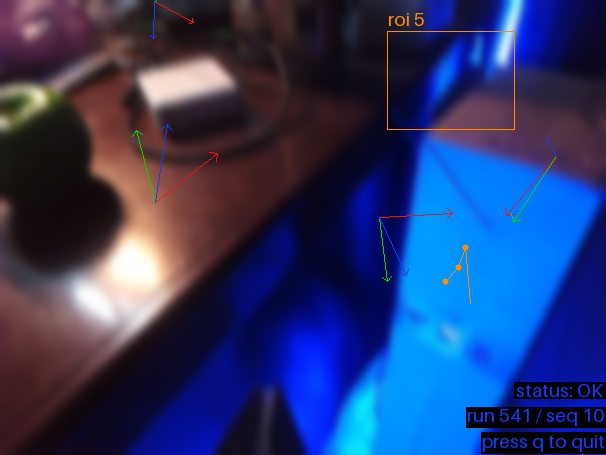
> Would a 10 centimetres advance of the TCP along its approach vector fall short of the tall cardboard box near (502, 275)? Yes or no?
yes
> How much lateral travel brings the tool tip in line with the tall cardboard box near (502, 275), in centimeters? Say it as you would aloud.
right fifteen centimetres
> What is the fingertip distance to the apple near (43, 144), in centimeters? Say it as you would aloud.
twenty-six centimetres
